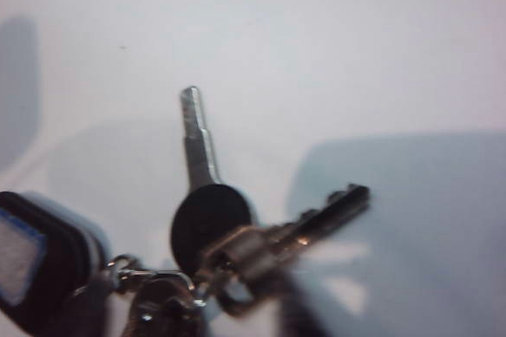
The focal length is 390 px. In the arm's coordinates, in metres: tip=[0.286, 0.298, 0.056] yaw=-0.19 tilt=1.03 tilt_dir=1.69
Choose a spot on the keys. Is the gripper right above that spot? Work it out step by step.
Keys: at (236, 254)
Going straight down, the gripper lands at: (225, 283)
Gap right in the image ≈ 0.005 m
Gap up in the image ≈ 0.008 m
Image right, in the arm's axes = (cos(yaw), sin(yaw)) = (cos(-0.19), sin(-0.19)) = (0.982, -0.189)
Image up, in the arm's axes = (-sin(yaw), cos(yaw)) = (0.189, 0.982)
Move = gap right · image right + gap up · image up = 0.005 · (0.982, -0.189) + 0.008 · (0.189, 0.982) = (0.006, 0.007) m
Goal = tip + move = (0.286, 0.298) + (0.006, 0.007) = (0.292, 0.305) m
Distance to move = √(0.006² + 0.007²) = 0.009 m
Lined up (within 0.02 m)? 0.009 < 0.02, so yes
